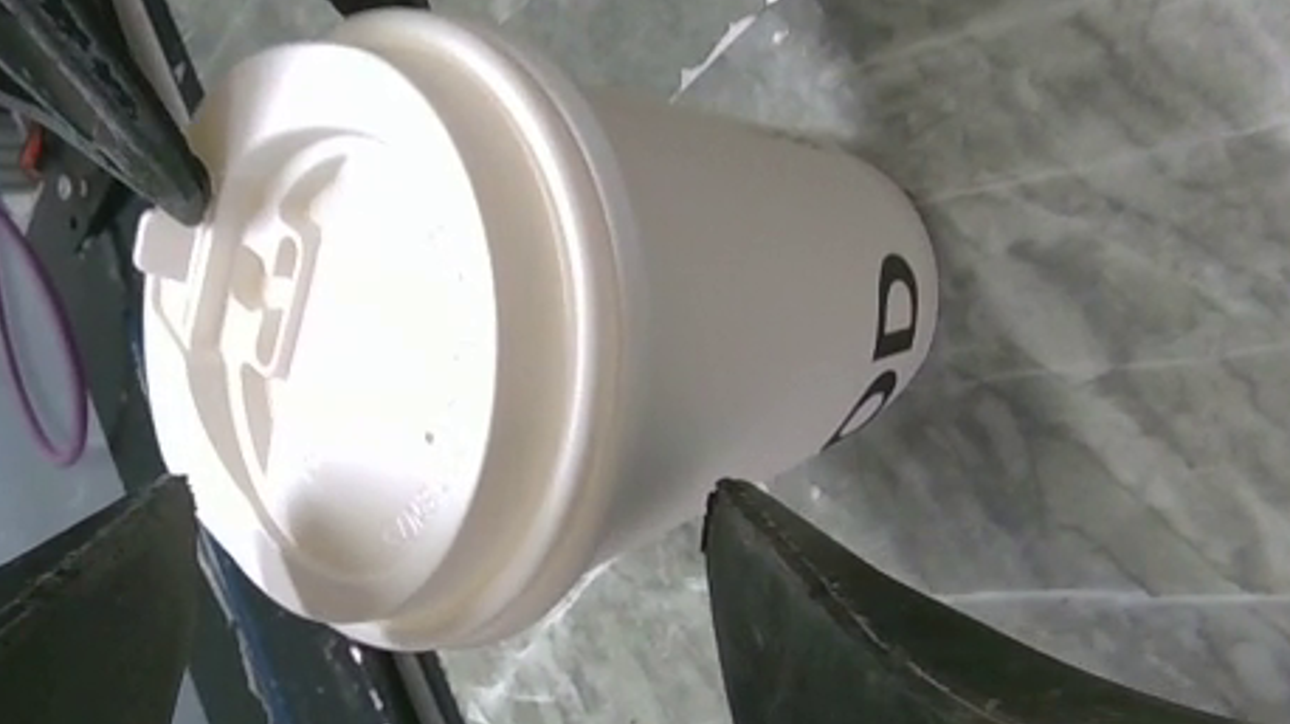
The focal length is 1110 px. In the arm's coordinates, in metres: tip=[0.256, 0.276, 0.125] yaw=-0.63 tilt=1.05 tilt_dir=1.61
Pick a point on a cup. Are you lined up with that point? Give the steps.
Cup: at (697, 373)
Where the gripper would land if lowered vertically: (451, 503)
Error right in the image ~ 0.023 m
Error up in the image ~ 0.018 m
Image right, in the arm's axes = (cos(yaw), sin(yaw)) = (cos(-0.63), sin(-0.63)) = (0.808, -0.589)
Image up, in the arm's axes = (-sin(yaw), cos(yaw)) = (0.589, 0.808)
Move = error right * image right + error up * image up = 0.023 * (0.808, -0.589) + 0.018 * (0.589, 0.808) = (0.029, 0.001) m
Target = tip + move = (0.256, 0.276) + (0.029, 0.001) = (0.285, 0.277) m
Distance to move = sqrt(0.029**2 + 0.001**2) = 0.029 m
Lined up (within 0.02 m)? 0.029 >= 0.02, so no
